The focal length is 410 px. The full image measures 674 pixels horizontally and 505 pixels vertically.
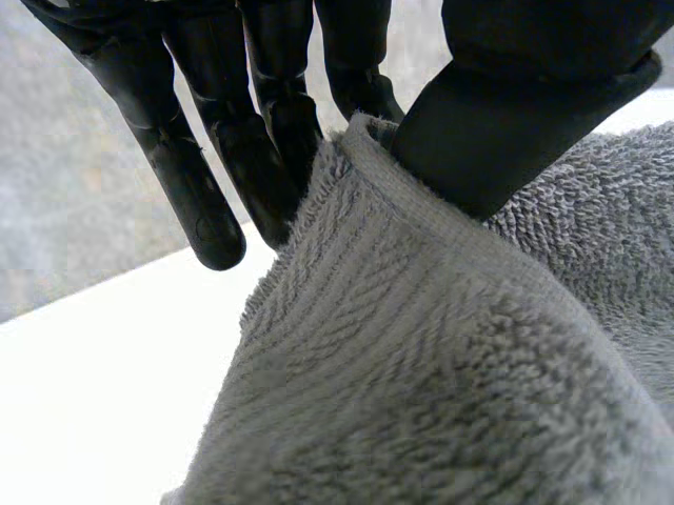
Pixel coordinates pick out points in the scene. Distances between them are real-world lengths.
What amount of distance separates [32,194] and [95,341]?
9.74 inches

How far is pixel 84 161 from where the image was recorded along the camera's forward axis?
0.593m

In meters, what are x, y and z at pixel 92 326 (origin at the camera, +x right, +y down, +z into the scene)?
(-0.321, 0.093, 0.536)

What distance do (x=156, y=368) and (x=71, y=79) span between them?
1.378 ft

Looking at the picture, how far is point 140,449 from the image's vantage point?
34.2 cm

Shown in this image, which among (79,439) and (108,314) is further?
(108,314)

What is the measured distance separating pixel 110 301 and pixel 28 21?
1.236 feet

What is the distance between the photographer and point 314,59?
68.5cm

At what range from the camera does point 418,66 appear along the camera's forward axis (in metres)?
0.764

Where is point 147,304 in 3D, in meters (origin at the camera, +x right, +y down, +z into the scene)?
(-0.258, 0.066, 0.559)

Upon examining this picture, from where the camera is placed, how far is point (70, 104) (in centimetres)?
56.6

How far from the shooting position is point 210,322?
1.634 ft

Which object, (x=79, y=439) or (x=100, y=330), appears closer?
(x=79, y=439)

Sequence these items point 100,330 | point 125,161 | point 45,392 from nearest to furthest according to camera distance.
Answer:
point 45,392
point 100,330
point 125,161

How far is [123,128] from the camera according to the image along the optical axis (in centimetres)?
60.1

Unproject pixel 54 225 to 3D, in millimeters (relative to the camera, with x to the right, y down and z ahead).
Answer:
(-415, -44, 600)

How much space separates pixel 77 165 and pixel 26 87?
111 mm

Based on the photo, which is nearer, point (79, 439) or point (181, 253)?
point (79, 439)

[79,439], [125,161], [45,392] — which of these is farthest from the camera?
[125,161]

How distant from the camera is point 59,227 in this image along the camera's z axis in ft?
1.980

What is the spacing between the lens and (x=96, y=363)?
0.457 metres

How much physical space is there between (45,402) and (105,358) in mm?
68
